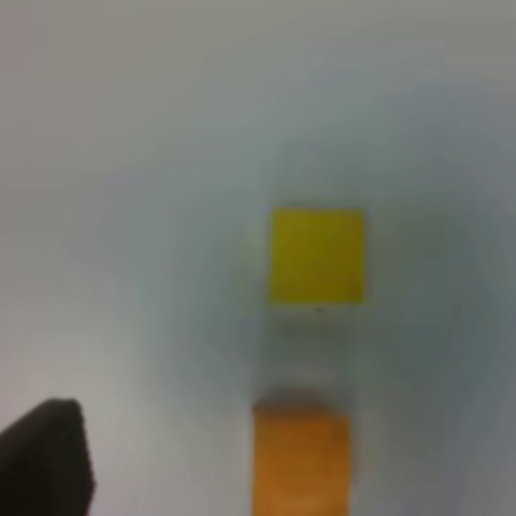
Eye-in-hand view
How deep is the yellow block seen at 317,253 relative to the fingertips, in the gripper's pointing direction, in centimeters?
Roughly 15.3 cm.
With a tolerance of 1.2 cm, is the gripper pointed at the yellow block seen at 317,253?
Nope.
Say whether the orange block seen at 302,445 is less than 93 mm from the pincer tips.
Nope.
